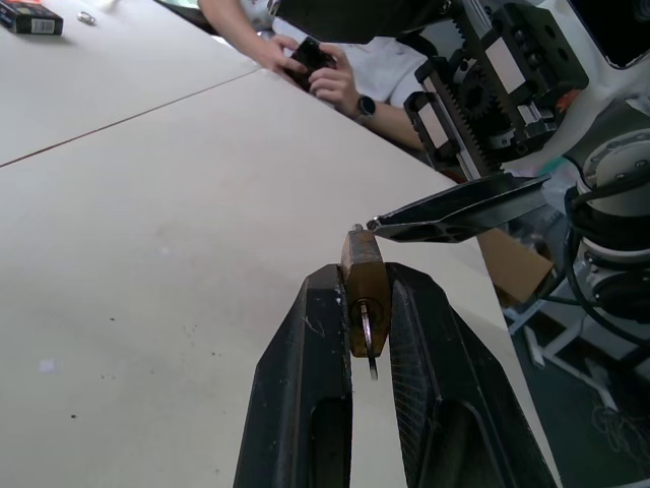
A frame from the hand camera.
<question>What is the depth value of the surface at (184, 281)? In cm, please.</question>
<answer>22.1 cm</answer>
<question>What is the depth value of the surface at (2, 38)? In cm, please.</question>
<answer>31.2 cm</answer>
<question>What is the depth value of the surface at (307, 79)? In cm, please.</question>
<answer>75.7 cm</answer>
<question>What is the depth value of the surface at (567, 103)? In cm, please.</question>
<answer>12.9 cm</answer>
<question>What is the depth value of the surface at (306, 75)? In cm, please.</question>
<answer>75.5 cm</answer>
